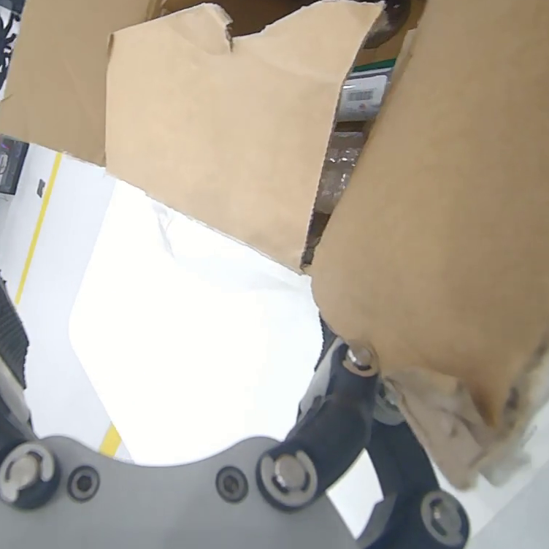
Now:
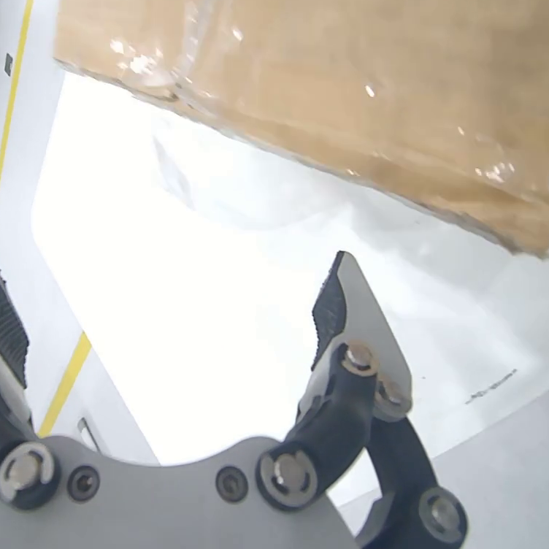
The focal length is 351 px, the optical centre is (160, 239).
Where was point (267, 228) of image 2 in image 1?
[302, 318]
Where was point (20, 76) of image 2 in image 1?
[50, 197]
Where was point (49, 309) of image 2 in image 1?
[61, 426]
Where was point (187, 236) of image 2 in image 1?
[229, 330]
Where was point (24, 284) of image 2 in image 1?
[36, 398]
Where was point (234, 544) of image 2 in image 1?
on the gripper
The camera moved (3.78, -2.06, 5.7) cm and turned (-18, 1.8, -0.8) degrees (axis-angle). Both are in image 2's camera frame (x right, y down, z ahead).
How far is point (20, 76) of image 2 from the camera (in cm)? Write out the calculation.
Match in image 1: (50, 197)
Lens distortion: small
With the camera's turn undone = (50, 197) rotated by (18, -1.8, 0.8) degrees = (28, 74)
Shift in x = 28 − 20 = 8 px, too small to triangulate
Depth by eye ≈ 219.4 cm
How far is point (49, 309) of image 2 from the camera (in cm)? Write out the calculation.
Match in image 1: (61, 426)
Lens distortion: small
With the camera's turn undone = (61, 426) rotated by (18, -1.8, 0.8) degrees = (58, 301)
Shift in x = 58 − 49 = 9 px, too small to triangulate
Depth by eye ≈ 217.7 cm
